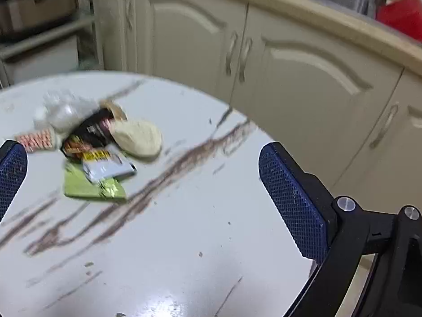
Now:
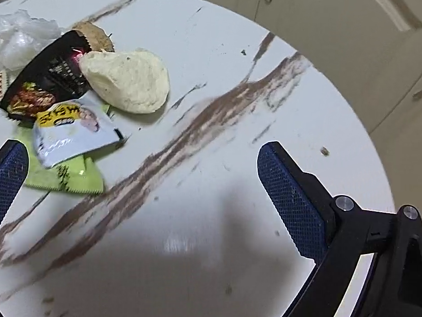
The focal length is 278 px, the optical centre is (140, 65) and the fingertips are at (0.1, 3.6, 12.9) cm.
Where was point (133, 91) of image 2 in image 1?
[141, 142]
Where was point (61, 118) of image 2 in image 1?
[99, 157]
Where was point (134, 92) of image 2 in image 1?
[142, 143]
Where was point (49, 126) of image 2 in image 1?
[92, 161]
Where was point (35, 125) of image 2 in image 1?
[83, 160]
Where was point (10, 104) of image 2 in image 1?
[64, 148]
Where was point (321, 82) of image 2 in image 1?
[263, 138]
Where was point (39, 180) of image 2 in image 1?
[84, 190]
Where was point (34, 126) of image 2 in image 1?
[82, 161]
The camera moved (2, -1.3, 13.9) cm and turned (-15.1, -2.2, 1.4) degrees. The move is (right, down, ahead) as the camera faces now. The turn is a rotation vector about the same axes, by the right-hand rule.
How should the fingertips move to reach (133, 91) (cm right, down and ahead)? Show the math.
Match in image 1: (141, 142)
Lens distortion: too large to triangulate
Depth by eye: about 18.8 cm
Right of the camera = (x - centre x) * depth / focal length = (133 - 140) * 18.8 / 278 = -0.5 cm
Down from the camera = (y - centre y) * depth / focal length = (91 - 65) * 18.8 / 278 = 1.8 cm
Offset = (right, down, depth) - fingertips = (-0.5, 1.8, 18.8) - (0.1, 3.6, 12.9) = (-0.6, -1.8, 5.9) cm
Is that point where the fingertips would close? no
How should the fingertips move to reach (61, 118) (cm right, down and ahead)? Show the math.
Match in image 1: (99, 157)
Lens distortion: small
With the camera's turn undone = (99, 157) rotated by (15.1, 2.2, -1.4) degrees = (113, 81)
Disparity in x = 113 - 61 = 52 px
Pixels from centre = 113 - 140 = -27 px
Depth = (focal length * move right - pixels from centre * move ahead) / disparity = (278 * 2 - (-27) * 13.9) / 52 = (556 - (-375.3)) / 52 = 931.3 / 52 = 17.9 cm
Right of the camera: about -5.3 cm
Down from the camera: about 3.5 cm
Offset = (right, down, depth) - fingertips = (-5.3, 3.5, 17.9) - (0.1, 3.6, 12.9) = (-5.4, -0.1, 5.0) cm
Is that point where the fingertips would close? no
